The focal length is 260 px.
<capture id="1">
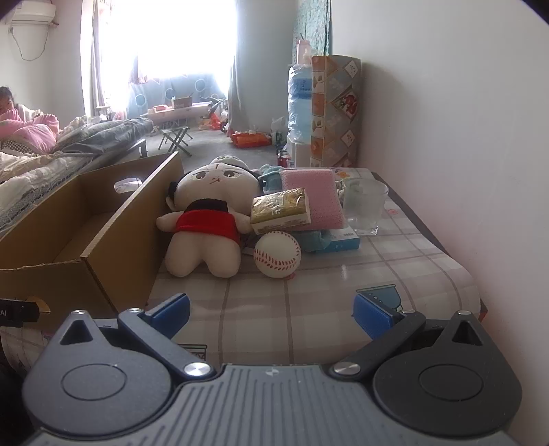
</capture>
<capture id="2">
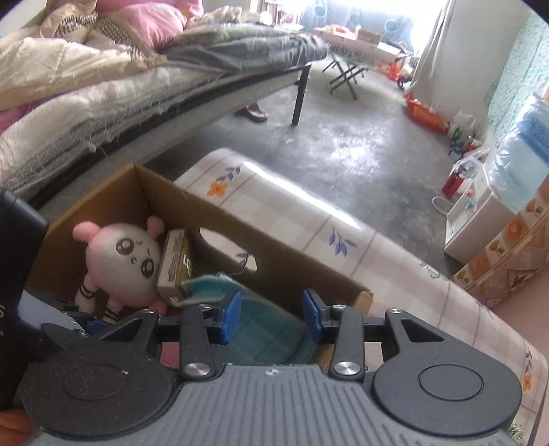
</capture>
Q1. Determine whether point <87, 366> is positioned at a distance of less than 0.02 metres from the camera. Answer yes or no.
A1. no

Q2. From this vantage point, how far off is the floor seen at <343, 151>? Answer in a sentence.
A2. The camera is 1.256 metres from the floor seen at <343, 151>.

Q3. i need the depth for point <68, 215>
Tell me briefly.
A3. Close to 0.201 metres.

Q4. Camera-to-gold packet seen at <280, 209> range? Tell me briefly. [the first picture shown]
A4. Maybe 0.315 metres.

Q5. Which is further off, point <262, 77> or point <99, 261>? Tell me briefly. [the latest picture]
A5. Point <262, 77>.

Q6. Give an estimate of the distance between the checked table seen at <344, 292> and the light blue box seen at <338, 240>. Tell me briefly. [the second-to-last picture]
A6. Approximately 0.097 metres.

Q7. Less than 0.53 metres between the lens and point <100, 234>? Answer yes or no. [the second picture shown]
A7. yes

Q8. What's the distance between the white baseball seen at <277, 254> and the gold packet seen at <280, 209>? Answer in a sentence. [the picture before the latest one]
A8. It's about 0.056 metres.

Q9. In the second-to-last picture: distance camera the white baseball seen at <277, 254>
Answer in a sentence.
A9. The depth is 0.300 metres.

